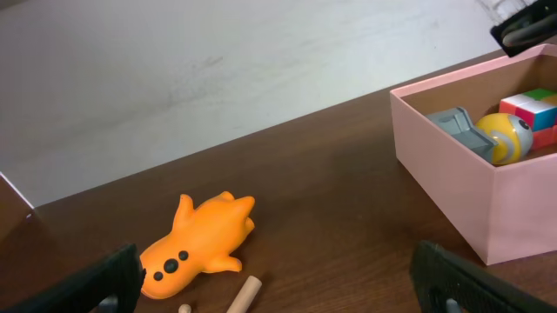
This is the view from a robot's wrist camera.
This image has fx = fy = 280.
Which of the yellow ball at (503, 126) or the orange toy at (211, 229) would a wiper moving upward from the image's bottom border reach sooner?
A: the yellow ball B: the orange toy
Answer: B
Leave the rightmost of the two items and take the other. Which one gets taken, the orange toy at (211, 229) or the yellow ball at (503, 126)?
A: the orange toy B: the yellow ball
Answer: A
Is it true that the yellow ball at (503, 126) is anywhere but the right half of the image?
A: no B: yes
Answer: A
From the camera's view, which way should the cube at (536, 112) not be slid if it is meant to get closer to the orange toy at (211, 229) sideways: right or left?
A: right B: left
Answer: A
When handing tools across in bottom-to-top image order, which of the orange toy at (211, 229) or the cube at (536, 112) passes over first?
A: the orange toy B: the cube
Answer: A
Would the cube at (536, 112) get closer to the centre if the camera's view shifted right?
A: yes B: no
Answer: A
